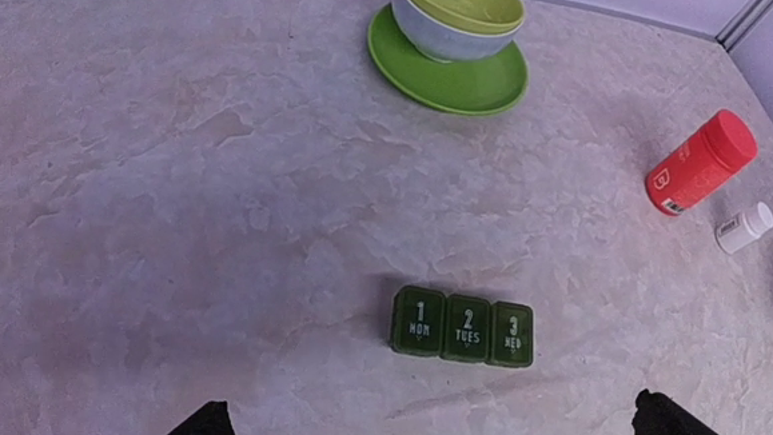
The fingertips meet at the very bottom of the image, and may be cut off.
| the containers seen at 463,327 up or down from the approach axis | down |
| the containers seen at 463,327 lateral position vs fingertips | 2.0cm right |
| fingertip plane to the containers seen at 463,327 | 14.8cm |
